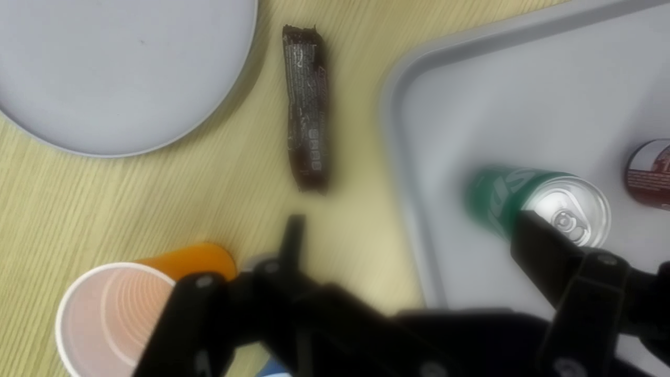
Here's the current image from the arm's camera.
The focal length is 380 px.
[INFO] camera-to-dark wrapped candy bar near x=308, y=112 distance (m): 0.30
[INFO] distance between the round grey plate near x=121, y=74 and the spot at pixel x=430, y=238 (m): 0.31
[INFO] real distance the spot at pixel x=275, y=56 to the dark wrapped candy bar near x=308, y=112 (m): 0.07
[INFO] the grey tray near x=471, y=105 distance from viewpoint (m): 0.33
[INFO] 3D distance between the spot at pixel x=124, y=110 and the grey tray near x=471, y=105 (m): 0.30
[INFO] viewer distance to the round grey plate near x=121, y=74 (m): 0.33
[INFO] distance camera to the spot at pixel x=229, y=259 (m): 0.34
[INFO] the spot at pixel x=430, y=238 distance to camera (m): 0.34
